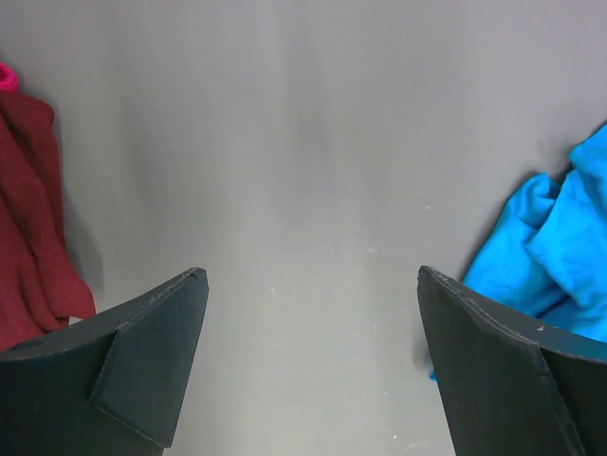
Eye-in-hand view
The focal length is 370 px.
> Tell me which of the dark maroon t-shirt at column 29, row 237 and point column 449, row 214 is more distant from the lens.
Point column 449, row 214
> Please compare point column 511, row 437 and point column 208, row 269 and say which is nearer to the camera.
Point column 511, row 437
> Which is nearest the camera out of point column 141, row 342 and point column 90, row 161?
Point column 141, row 342
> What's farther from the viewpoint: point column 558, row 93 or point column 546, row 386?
Point column 558, row 93
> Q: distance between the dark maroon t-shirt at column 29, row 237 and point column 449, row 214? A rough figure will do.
31cm
